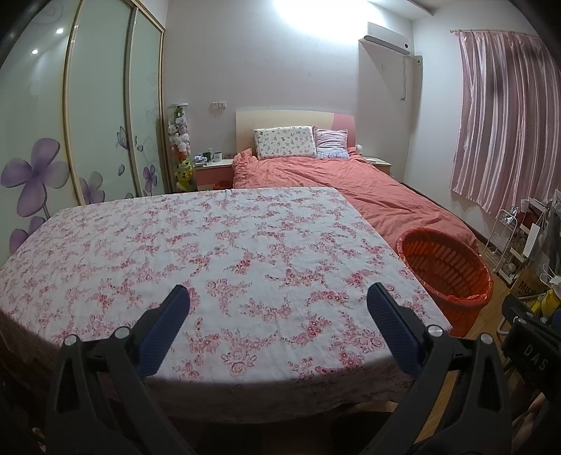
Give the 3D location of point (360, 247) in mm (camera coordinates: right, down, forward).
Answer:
(162, 38, 408)

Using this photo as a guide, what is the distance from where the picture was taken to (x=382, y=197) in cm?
137.4

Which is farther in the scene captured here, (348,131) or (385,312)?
(348,131)

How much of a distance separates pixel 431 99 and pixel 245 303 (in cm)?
347.9

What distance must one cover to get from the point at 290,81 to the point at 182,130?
136.9 centimetres

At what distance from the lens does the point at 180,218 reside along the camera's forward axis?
1.654ft

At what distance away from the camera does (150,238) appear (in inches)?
16.47

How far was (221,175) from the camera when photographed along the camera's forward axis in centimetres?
218.6

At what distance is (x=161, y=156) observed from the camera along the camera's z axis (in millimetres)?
2116

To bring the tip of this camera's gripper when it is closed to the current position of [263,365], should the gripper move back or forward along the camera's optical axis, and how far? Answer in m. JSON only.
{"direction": "forward", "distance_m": 0.077}

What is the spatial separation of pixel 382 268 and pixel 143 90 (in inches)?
89.95

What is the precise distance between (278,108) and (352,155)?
1049 millimetres

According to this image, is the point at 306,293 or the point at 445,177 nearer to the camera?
the point at 306,293

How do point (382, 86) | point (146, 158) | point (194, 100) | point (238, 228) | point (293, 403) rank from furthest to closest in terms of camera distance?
point (382, 86), point (194, 100), point (146, 158), point (238, 228), point (293, 403)

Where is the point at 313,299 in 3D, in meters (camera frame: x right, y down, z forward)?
(0.050, 0.101, 0.299)

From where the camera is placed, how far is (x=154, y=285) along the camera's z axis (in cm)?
30.1

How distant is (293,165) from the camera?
6.586 feet

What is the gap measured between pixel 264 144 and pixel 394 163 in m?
2.059

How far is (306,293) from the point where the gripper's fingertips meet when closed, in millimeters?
192

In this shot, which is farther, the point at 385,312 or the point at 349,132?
the point at 349,132

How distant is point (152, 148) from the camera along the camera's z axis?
1858 mm

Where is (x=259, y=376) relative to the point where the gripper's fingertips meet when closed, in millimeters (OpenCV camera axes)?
(-21, 126, 64)

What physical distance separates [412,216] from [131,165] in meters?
2.123

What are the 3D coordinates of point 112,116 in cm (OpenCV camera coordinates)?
(-121.7, -82.4, 104.9)

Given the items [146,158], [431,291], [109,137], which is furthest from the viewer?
[146,158]

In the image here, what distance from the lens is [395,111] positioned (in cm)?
248.0

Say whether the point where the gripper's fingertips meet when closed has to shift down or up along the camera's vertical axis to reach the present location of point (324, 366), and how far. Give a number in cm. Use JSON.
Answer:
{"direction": "down", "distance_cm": 12.2}
